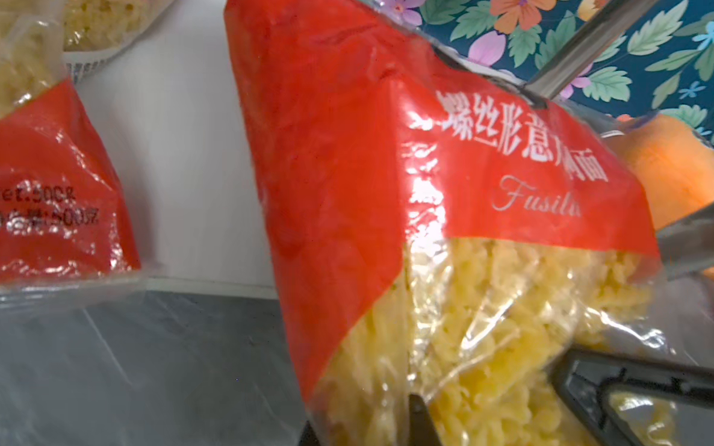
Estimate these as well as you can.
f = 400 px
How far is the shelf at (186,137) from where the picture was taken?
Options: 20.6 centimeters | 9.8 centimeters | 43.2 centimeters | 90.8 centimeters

20.6 centimeters

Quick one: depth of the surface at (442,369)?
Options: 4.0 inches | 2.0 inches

4.0 inches

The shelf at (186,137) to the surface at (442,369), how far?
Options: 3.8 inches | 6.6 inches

6.6 inches

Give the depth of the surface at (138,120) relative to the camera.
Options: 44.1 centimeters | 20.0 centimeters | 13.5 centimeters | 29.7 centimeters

20.0 centimeters

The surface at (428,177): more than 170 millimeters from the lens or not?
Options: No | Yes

No

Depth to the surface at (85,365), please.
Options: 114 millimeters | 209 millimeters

209 millimeters

